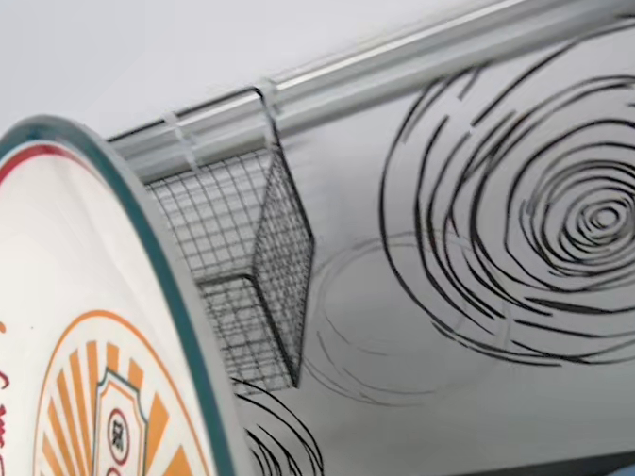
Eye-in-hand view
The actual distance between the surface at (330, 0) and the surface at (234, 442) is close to 0.413 metres.
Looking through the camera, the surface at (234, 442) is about 0.077 metres away.
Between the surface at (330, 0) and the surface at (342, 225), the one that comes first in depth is the surface at (330, 0).
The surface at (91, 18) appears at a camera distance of 0.471 metres.
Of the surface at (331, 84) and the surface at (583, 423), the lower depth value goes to the surface at (331, 84).
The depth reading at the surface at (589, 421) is 0.624 metres.
